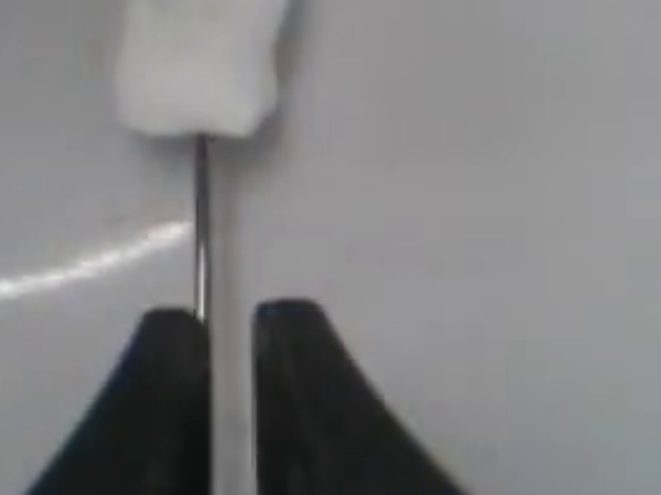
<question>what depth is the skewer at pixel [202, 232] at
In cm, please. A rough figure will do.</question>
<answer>17</answer>
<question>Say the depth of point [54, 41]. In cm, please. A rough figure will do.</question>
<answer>16</answer>
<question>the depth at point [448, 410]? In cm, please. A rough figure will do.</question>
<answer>18</answer>
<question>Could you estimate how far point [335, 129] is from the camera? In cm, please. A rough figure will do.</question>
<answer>16</answer>
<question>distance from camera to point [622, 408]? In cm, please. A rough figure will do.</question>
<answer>18</answer>
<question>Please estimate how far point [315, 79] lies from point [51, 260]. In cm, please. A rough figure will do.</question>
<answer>4</answer>
